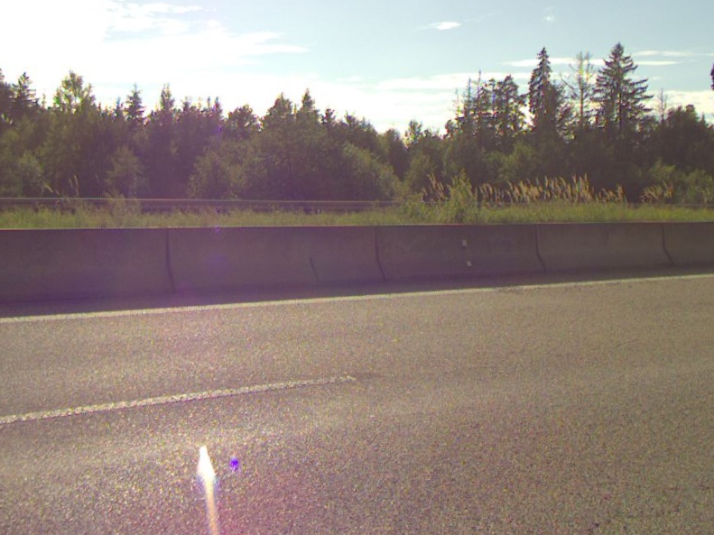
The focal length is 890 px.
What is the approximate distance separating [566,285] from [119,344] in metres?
7.46

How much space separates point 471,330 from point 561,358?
1.14 m

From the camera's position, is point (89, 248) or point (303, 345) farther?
point (89, 248)

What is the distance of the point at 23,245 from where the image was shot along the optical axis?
10105 mm

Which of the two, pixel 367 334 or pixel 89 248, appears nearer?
pixel 367 334

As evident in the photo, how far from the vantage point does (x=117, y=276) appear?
10.8 m

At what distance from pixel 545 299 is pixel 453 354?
13.2ft

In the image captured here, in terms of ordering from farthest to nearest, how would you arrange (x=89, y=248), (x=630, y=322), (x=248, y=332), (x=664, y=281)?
1. (x=664, y=281)
2. (x=89, y=248)
3. (x=630, y=322)
4. (x=248, y=332)

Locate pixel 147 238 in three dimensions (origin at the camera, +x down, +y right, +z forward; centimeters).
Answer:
(-34, -268, 1117)

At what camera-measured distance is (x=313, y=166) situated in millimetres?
74634

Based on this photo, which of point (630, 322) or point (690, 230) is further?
point (690, 230)

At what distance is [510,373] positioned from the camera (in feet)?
23.6

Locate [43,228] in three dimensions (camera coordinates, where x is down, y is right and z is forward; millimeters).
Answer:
(-432, -3769, 10305)

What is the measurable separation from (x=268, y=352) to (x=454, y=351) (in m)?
1.62

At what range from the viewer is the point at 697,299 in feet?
39.7

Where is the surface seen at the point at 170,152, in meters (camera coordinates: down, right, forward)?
(-9.54, -16.29, 75.86)

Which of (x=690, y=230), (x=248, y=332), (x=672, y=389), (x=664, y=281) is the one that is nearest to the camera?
(x=672, y=389)

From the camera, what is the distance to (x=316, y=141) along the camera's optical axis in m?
77.8

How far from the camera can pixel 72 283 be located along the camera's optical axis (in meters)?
10.3

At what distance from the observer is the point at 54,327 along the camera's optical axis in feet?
26.4

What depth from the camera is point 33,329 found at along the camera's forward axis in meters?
7.94

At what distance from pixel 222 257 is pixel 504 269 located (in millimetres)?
5129

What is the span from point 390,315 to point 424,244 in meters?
4.67
